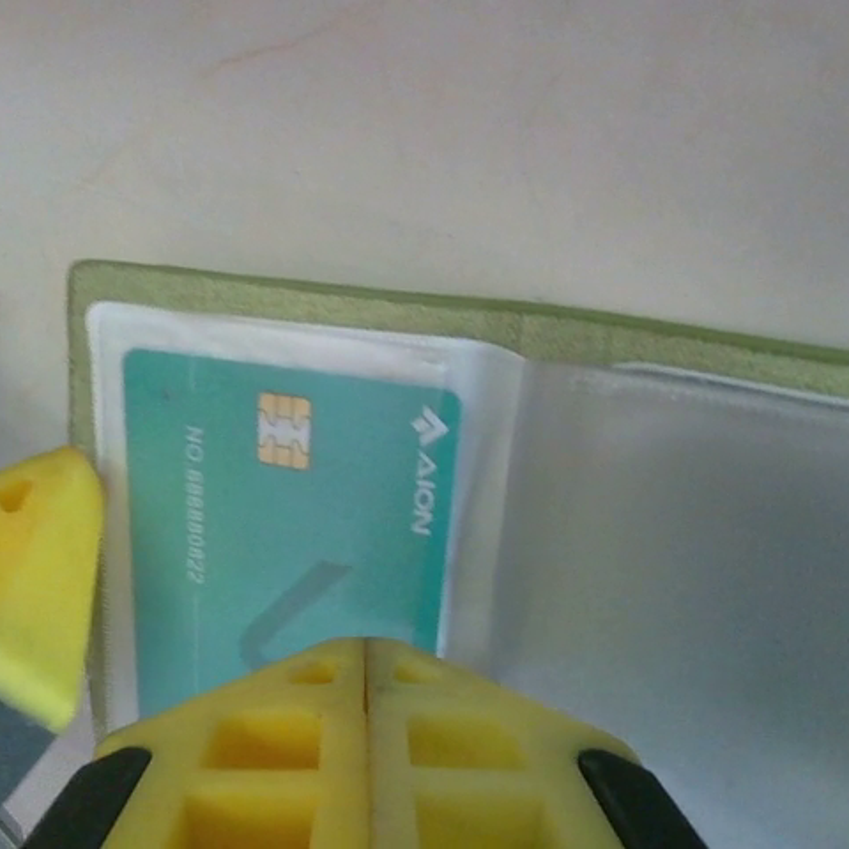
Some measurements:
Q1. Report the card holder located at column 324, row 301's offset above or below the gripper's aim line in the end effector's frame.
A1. up: 4.0 centimetres

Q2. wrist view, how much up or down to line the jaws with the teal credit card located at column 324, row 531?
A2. up: 0.9 centimetres

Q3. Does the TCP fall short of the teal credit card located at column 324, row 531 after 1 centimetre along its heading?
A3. yes

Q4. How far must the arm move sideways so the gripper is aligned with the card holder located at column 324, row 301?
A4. left: 0.7 centimetres

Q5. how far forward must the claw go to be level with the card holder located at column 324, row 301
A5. about 4.0 centimetres

